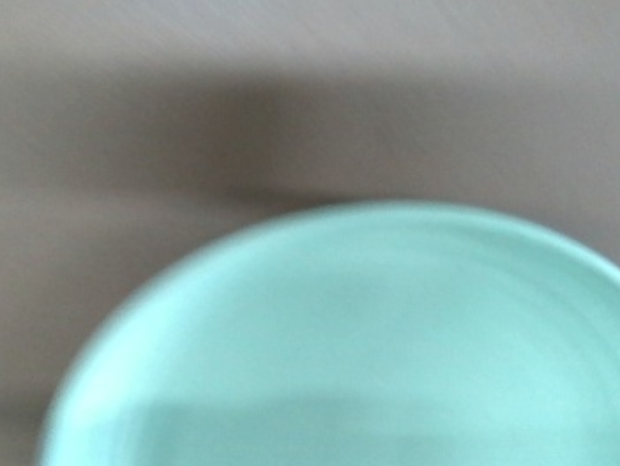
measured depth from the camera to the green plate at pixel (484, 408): 20 cm
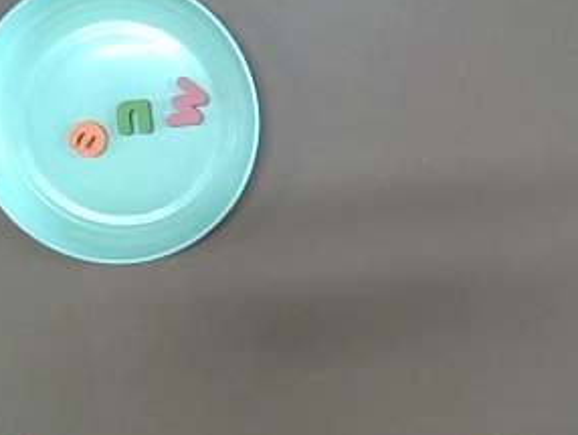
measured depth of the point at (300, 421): 60 cm
